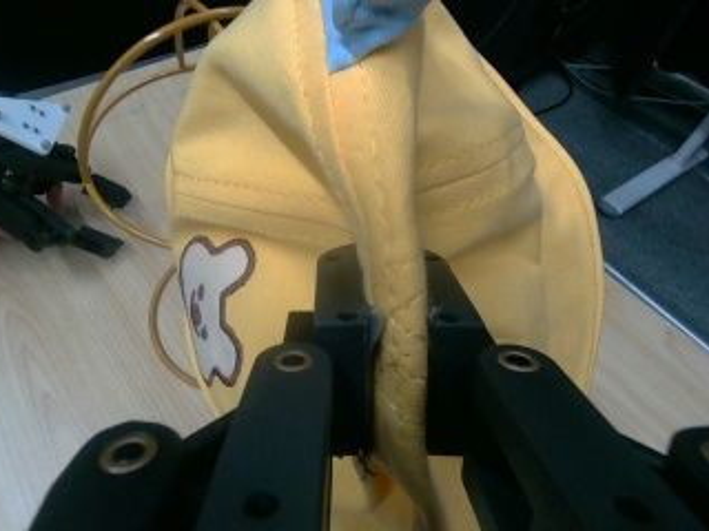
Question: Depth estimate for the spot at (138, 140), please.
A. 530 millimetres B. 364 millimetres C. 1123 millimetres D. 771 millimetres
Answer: A. 530 millimetres

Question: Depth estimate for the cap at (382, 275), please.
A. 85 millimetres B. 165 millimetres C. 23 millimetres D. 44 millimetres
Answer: A. 85 millimetres

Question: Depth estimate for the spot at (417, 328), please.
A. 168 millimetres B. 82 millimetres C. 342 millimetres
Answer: B. 82 millimetres

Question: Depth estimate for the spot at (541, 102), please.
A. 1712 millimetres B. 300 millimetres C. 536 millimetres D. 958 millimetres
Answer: A. 1712 millimetres

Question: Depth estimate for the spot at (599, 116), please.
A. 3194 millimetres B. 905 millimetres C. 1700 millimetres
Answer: C. 1700 millimetres

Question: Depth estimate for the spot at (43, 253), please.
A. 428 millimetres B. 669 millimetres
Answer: A. 428 millimetres

